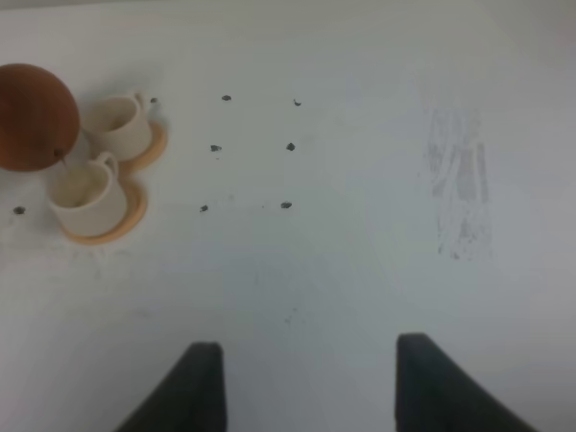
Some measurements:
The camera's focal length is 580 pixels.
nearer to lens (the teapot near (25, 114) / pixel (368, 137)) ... the teapot near (25, 114)
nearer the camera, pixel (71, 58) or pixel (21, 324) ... pixel (21, 324)
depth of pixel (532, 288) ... 39.9 centimetres
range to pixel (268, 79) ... 59.7 centimetres
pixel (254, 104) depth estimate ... 57.5 centimetres
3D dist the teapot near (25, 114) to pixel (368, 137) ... 27.9 centimetres
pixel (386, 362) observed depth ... 37.9 centimetres
